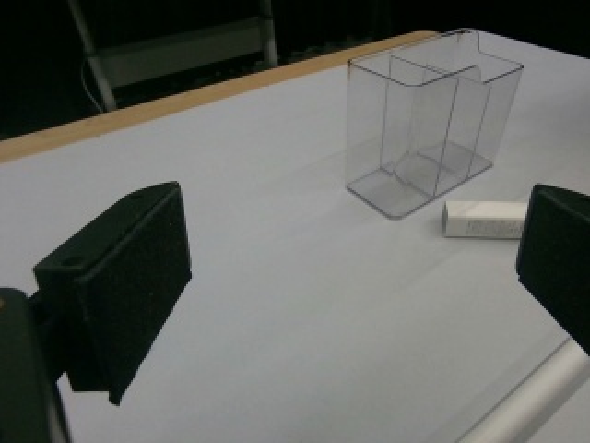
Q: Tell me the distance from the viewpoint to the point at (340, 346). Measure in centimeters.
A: 21.8 centimeters
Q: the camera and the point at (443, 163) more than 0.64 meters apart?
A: no
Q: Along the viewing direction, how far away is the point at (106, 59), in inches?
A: 63.3 inches
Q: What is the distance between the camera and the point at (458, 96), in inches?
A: 10.0 inches
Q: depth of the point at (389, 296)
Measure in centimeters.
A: 24.2 centimeters
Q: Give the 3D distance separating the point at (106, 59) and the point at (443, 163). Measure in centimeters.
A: 167.1 centimeters
